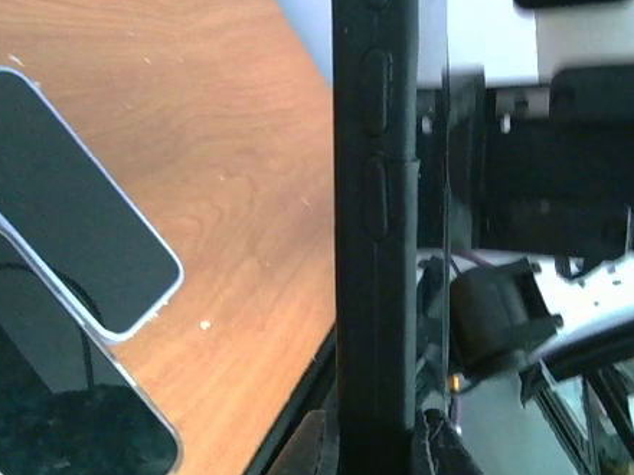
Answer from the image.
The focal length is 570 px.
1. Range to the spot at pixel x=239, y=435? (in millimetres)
344mm
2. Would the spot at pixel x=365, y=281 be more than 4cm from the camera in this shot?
yes
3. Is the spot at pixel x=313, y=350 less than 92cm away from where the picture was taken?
yes
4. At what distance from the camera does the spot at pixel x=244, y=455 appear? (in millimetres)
340mm
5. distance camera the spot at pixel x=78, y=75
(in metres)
0.372m
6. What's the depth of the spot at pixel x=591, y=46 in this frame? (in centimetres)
19.2cm
